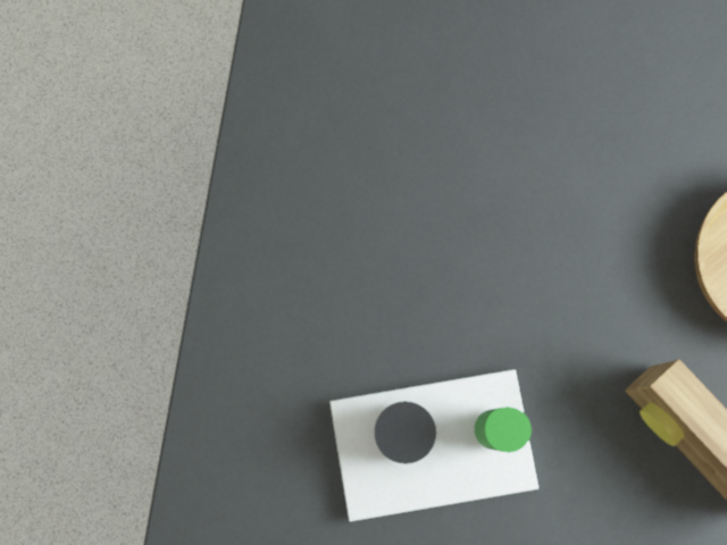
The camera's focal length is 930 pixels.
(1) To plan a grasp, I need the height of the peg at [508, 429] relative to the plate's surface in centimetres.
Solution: About 5.3 cm
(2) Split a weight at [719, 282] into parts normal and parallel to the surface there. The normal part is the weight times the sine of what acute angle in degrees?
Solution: About 90°
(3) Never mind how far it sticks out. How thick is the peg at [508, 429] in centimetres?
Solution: About 2.3 cm
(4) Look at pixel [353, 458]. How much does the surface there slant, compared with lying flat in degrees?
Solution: About 0°
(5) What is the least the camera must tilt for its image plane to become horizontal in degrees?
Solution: About 9°
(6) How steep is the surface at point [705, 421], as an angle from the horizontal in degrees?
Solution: About 0°
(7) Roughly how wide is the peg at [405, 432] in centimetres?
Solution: About 3.3 cm
